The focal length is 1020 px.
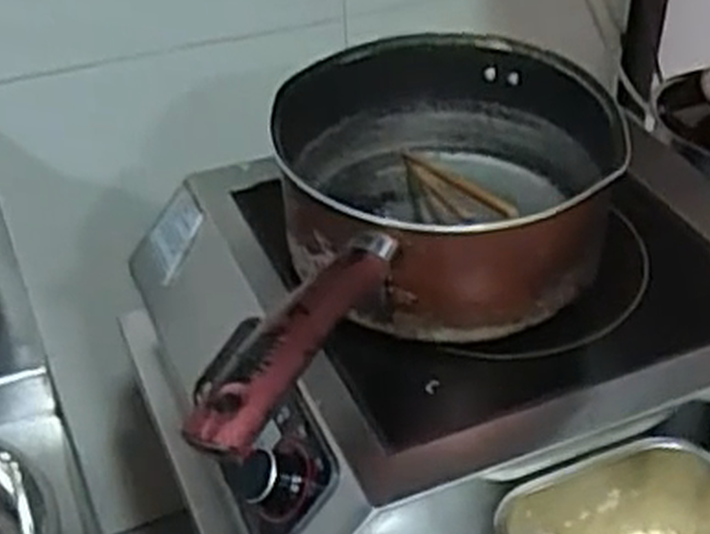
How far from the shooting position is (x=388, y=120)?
31.07 inches

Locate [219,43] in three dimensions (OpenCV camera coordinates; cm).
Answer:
(-15.3, -25.4, 119.9)

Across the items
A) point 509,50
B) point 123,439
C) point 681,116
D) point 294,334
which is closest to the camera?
point 294,334

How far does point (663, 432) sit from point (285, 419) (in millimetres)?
237

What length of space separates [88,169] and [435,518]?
2.505 ft

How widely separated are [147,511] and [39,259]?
529 mm

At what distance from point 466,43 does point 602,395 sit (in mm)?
282

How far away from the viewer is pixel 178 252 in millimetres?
783

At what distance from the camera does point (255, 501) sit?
0.60m

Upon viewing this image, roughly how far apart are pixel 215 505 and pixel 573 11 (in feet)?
3.18

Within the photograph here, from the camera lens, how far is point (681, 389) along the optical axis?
62.1cm

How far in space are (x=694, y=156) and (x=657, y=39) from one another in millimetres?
610

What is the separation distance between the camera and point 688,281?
80.9 cm

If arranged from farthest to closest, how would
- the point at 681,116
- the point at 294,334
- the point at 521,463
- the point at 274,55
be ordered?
1. the point at 274,55
2. the point at 681,116
3. the point at 521,463
4. the point at 294,334

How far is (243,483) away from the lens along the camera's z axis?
2.007ft

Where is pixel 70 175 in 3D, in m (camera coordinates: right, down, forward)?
(-0.328, -0.105, 1.219)

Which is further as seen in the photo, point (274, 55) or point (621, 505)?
point (274, 55)

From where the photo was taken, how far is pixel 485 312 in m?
0.65

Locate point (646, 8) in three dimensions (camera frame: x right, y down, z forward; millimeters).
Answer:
(390, -345, 1365)

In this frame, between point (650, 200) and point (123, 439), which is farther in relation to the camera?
point (123, 439)

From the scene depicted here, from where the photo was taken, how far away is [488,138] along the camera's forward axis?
79.2 cm

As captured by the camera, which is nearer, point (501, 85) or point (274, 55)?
point (501, 85)

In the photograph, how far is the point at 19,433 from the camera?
860mm
